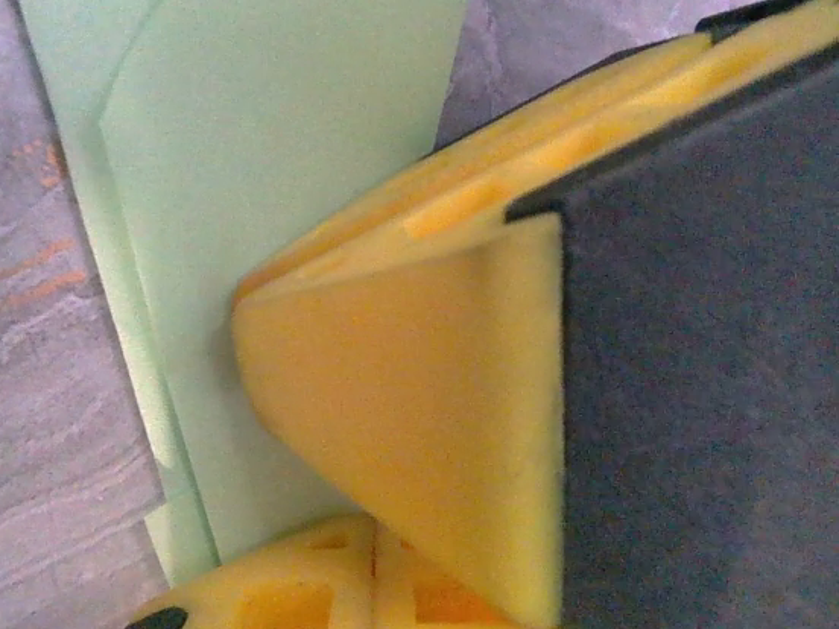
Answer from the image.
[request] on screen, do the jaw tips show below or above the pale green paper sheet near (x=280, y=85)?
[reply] Below.
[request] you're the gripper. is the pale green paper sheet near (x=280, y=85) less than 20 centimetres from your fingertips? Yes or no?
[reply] Yes.
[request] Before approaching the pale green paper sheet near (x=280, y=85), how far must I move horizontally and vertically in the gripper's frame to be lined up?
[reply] 1.2 centimetres to the left, 6.6 centimetres up.
